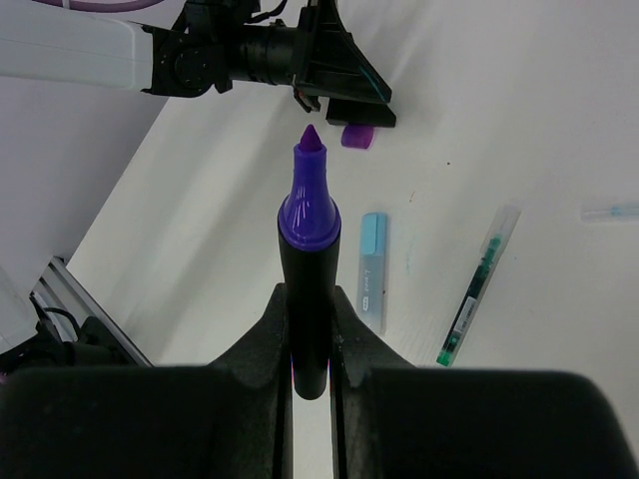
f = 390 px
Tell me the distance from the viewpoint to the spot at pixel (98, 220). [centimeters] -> Its depth is about 66.7 centimeters.
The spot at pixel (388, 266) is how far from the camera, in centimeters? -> Around 36.5 centimeters.
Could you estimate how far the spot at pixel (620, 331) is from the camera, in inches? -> The depth is 10.3 inches.
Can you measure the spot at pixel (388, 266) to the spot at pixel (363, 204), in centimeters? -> They're about 7.6 centimeters apart.
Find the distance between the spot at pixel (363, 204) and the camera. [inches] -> The camera is 15.9 inches from the spot at pixel (363, 204).
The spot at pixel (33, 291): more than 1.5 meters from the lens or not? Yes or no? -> no
